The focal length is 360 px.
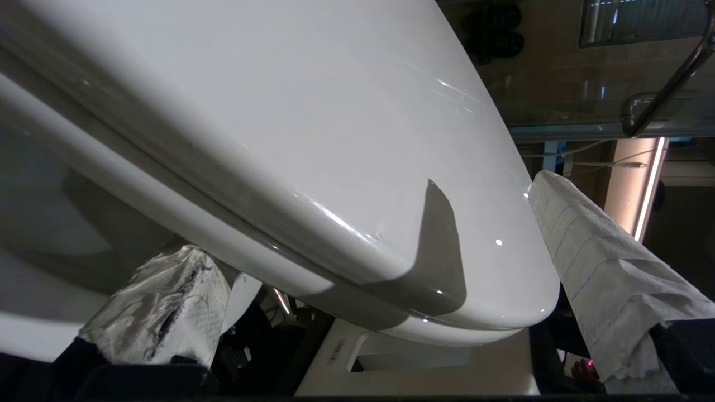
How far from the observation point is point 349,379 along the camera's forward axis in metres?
0.409

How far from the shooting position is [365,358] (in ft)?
1.433

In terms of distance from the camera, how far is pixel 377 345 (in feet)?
1.476

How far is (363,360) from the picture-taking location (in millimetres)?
437

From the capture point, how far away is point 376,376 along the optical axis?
401 mm
